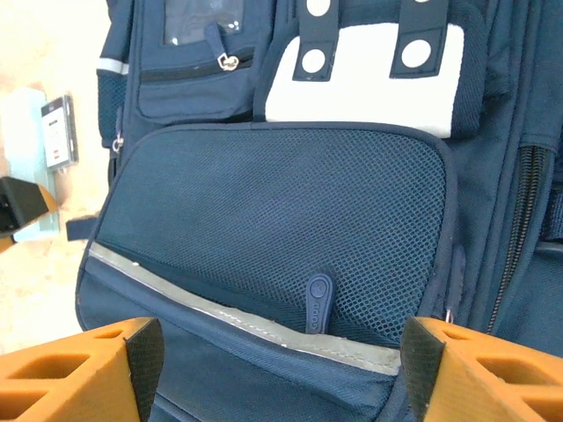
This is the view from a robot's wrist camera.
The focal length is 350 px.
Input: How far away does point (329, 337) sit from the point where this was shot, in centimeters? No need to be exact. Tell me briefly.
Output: It's 13 cm away.
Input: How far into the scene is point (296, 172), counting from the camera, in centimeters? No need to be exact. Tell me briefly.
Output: That's 18 cm.
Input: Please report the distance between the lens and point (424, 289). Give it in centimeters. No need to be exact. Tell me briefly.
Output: The camera is 13 cm from point (424, 289).
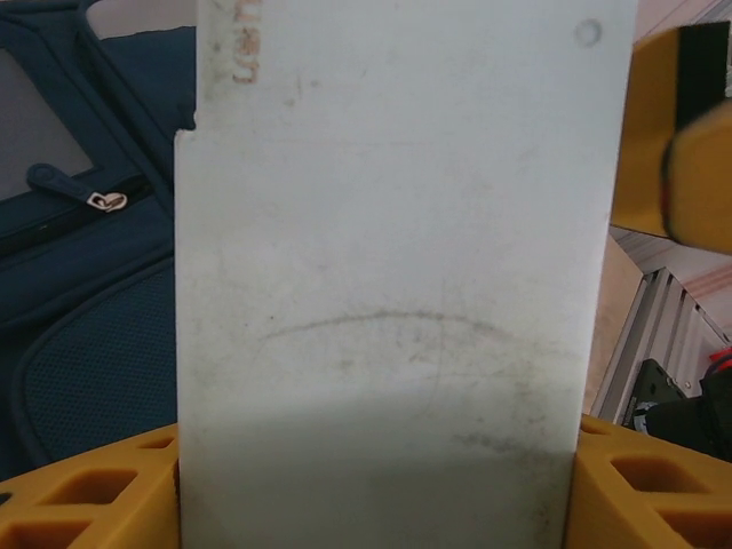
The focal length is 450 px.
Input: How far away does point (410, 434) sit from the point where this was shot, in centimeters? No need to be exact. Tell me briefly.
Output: It's 7 cm away.
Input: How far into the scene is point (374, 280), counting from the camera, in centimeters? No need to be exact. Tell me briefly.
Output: That's 6 cm.
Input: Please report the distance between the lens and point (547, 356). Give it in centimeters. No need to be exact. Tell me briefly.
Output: The camera is 6 cm from point (547, 356).
